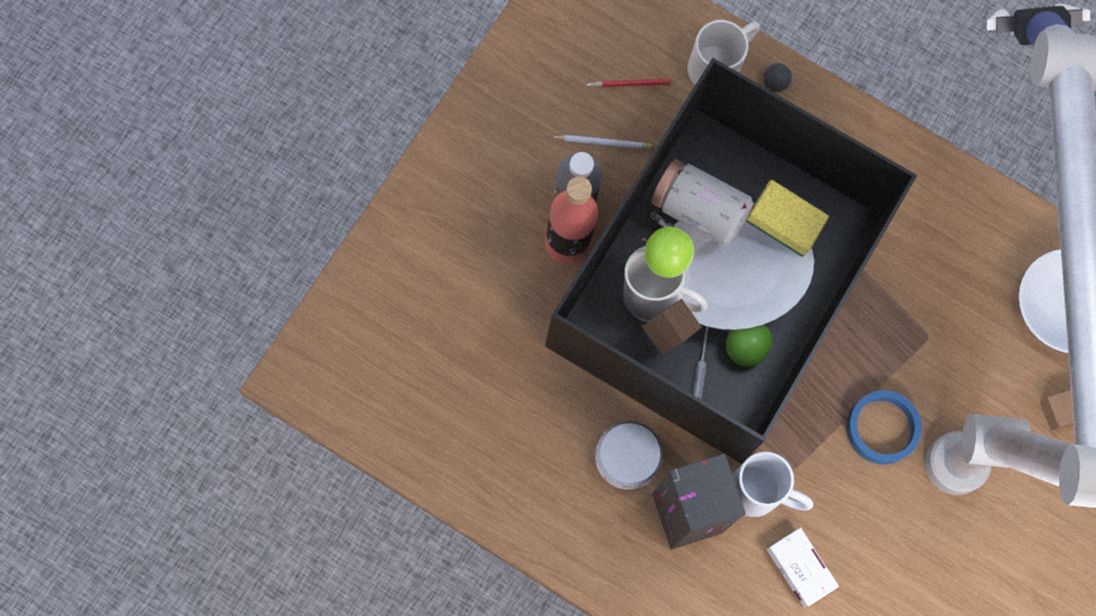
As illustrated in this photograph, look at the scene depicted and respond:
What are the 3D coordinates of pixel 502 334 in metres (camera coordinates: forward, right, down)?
(2.269, -0.060, 0.036)

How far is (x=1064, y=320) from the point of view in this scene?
2.31 metres

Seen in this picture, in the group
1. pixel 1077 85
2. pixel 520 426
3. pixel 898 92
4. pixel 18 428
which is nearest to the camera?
pixel 1077 85

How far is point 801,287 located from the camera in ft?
7.32

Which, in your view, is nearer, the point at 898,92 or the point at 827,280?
the point at 827,280

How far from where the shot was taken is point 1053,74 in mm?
1881

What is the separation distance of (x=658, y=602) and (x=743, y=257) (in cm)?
46.8

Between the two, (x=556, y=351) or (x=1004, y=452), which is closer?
(x=1004, y=452)

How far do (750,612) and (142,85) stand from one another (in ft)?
5.51

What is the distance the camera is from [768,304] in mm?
2232

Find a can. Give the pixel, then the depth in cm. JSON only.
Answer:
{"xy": [628, 455], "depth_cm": 220.1}

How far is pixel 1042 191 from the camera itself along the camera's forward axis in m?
3.29

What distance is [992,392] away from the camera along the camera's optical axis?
2.28 metres

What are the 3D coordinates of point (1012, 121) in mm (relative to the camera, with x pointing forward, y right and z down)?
(3322, 897, -361)

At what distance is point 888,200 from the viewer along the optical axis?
2277 millimetres

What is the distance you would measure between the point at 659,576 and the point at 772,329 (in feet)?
1.19

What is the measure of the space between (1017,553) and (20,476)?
1752mm

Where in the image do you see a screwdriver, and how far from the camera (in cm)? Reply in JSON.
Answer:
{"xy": [700, 370], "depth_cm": 225.5}

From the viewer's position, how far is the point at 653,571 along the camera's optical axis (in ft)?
7.22
